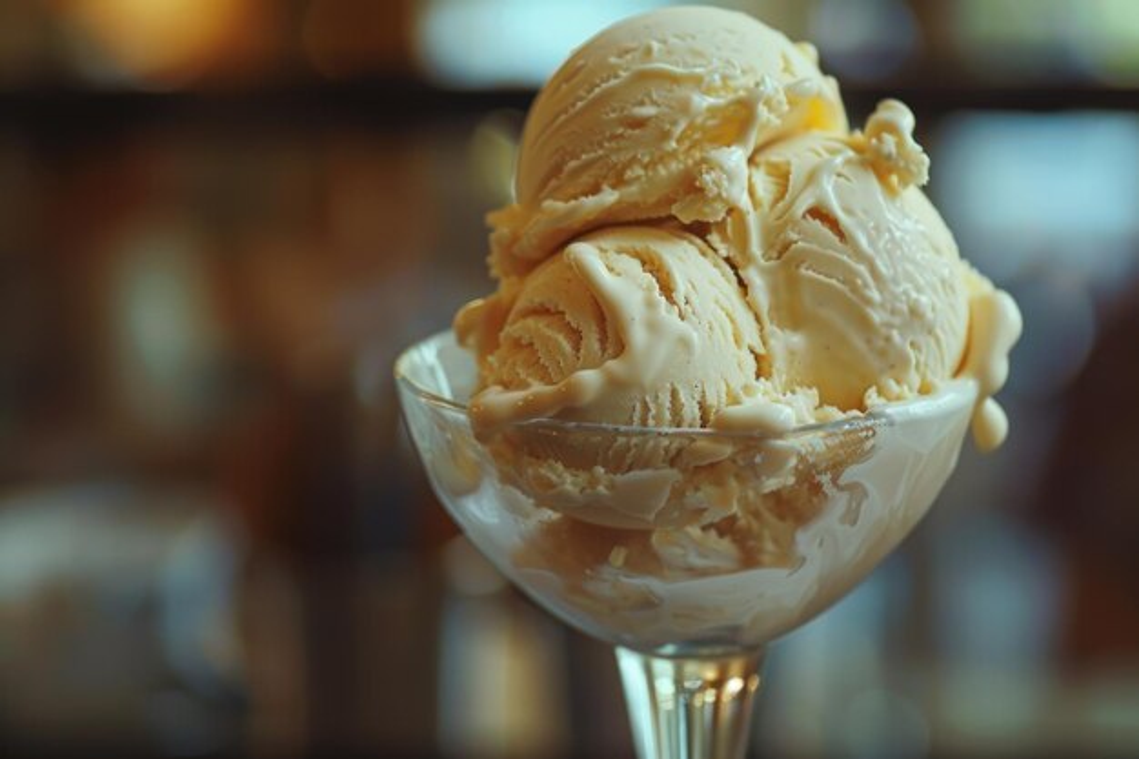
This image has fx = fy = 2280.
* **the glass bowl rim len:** 9.5 cm
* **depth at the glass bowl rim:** 38.4 cm
